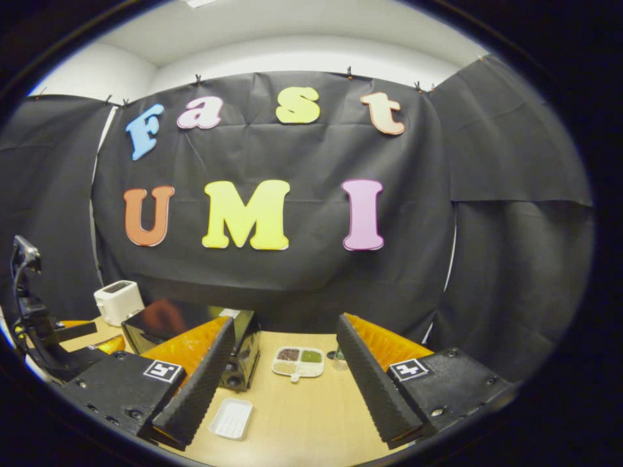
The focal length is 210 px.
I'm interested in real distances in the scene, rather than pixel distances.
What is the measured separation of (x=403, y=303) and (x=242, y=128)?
1093 mm

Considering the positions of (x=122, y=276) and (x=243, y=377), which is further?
(x=122, y=276)

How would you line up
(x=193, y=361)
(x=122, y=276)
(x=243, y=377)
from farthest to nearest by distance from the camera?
1. (x=122, y=276)
2. (x=243, y=377)
3. (x=193, y=361)

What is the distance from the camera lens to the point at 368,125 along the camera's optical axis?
767 mm

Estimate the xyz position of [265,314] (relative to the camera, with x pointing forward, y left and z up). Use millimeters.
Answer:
(761, 175, -368)

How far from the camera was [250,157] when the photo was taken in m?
0.758

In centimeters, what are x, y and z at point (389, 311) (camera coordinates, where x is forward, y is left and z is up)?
(79.4, -34.4, -37.0)

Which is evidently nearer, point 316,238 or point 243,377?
point 243,377

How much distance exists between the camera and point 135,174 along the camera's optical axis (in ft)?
2.262

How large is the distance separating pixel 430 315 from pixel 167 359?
1054 millimetres

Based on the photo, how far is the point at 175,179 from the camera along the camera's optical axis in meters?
0.715

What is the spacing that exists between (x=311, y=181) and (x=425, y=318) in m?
0.872

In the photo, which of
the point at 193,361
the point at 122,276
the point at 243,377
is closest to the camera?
the point at 193,361

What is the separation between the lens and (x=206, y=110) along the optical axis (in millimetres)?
706

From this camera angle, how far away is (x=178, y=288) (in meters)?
0.726

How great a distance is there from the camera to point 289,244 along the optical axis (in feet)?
2.526

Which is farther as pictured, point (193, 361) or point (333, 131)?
point (333, 131)

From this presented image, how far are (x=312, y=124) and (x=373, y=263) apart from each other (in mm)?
686

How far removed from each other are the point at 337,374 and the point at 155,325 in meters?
0.547

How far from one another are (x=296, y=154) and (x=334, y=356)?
2.838 feet

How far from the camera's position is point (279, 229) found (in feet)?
2.529

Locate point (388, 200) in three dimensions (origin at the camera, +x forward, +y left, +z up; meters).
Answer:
(0.770, -0.305, 0.147)

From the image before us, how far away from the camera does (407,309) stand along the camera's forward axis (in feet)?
2.615
